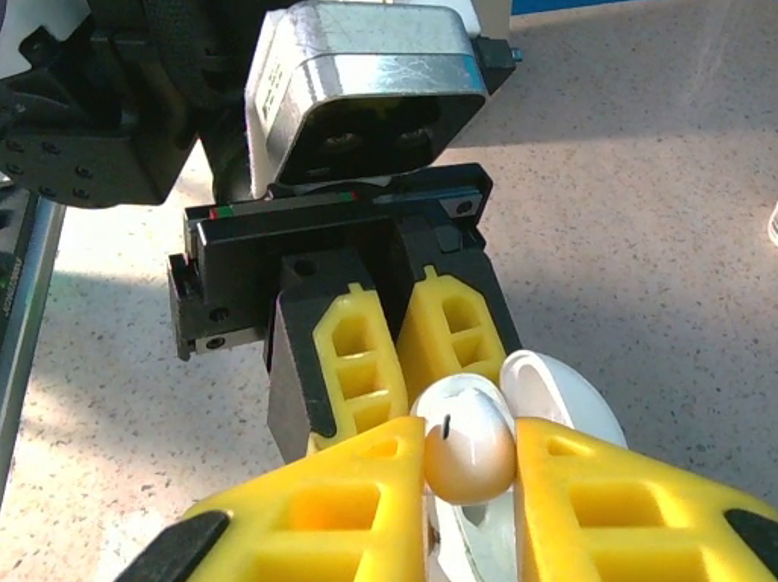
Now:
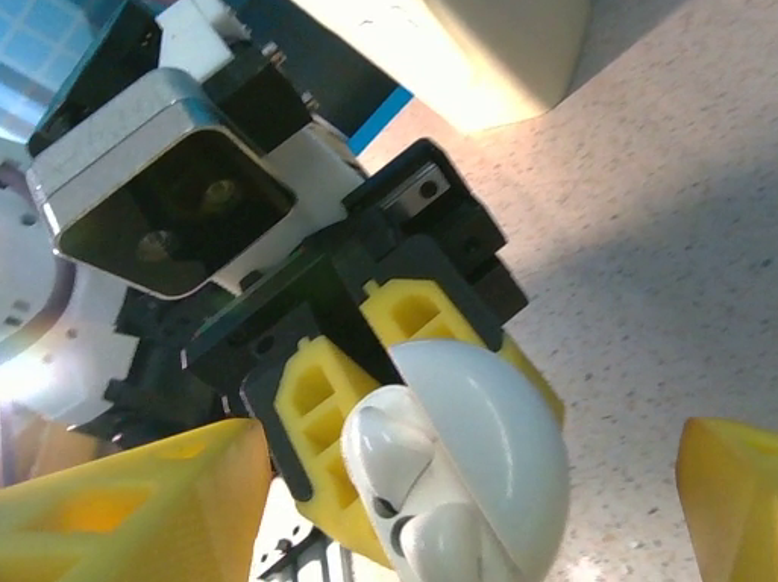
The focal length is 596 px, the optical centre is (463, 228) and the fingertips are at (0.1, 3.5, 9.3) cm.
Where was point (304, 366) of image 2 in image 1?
[351, 310]
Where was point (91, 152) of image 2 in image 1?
[383, 42]
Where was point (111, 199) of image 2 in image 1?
[387, 99]
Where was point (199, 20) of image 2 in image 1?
out of view
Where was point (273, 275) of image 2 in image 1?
[319, 198]
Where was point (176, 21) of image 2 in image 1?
out of view
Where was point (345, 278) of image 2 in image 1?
[409, 250]
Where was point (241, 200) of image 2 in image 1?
[412, 145]
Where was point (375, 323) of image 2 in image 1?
[426, 304]
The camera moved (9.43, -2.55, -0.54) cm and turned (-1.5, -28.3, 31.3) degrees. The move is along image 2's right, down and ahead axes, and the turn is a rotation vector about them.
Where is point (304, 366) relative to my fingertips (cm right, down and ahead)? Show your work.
Match in image 1: (351, 310)
Lens distortion: small
Without the rotation = (351, 310) rotated by (1.5, 28.3, -31.3) degrees = (696, 264)
Parallax in x = 696 - 304 = 392 px
Pixels from centre = 696 - 463 = 233 px
Depth = (focal length * move right - pixels from centre * move ahead) / parallax = (596 * 9.43 - 233 * (-0.54)) / 392 = (5620.28 - (-125.82)) / 392 = 5746.1 / 392 = 14.7 cm
Right of the camera = (x - centre x) * depth / focal length = (304 - 463) * 14.7 / 596 = -3.9 cm
Down from the camera = (y - centre y) * depth / focal length = (366 - 228) * 14.7 / 596 = 3.4 cm
Offset = (right, down, depth) - fingertips = (-3.9, 3.4, 14.7) - (0.1, 3.5, 9.3) = (-4.0, -0.1, 5.4) cm
Between the fingers? no
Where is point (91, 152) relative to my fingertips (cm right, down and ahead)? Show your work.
Match in image 1: (383, 42)
Lens distortion: small
Without the rotation = (383, 42) rotated by (1.5, 28.3, -31.3) degrees = (577, 12)
Parallax in x = 577 - 91 = 486 px
Pixels from centre = 577 - 463 = 114 px
Depth = (focal length * move right - pixels from centre * move ahead) / parallax = (596 * 9.43 - 114 * (-0.54)) / 486 = (5620.28 - (-61.56)) / 486 = 5681.84 / 486 = 11.7 cm
Right of the camera = (x - centre x) * depth / focal length = (91 - 463) * 11.7 / 596 = -7.3 cm
Down from the camera = (y - centre y) * depth / focal length = (152 - 228) * 11.7 / 596 = -1.5 cm
Offset = (right, down, depth) - fingertips = (-7.3, -1.5, 11.7) - (0.1, 3.5, 9.3) = (-7.4, -5.0, 2.4) cm
Between the fingers? no
